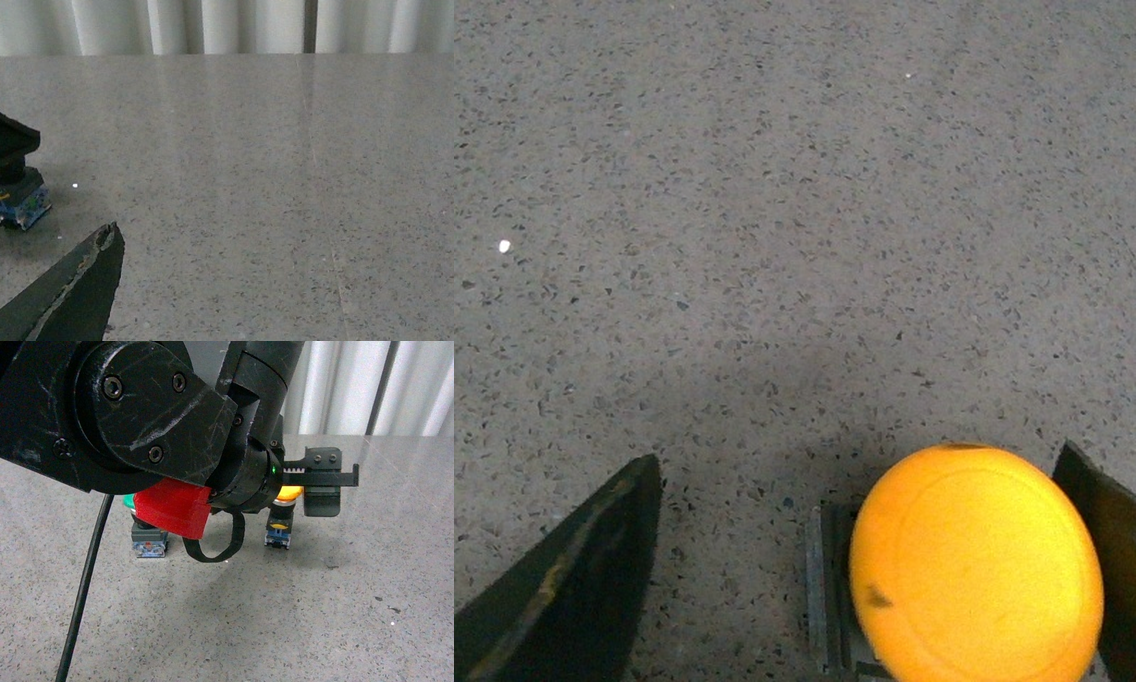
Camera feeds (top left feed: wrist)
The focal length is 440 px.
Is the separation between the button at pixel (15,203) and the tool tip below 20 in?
Yes.
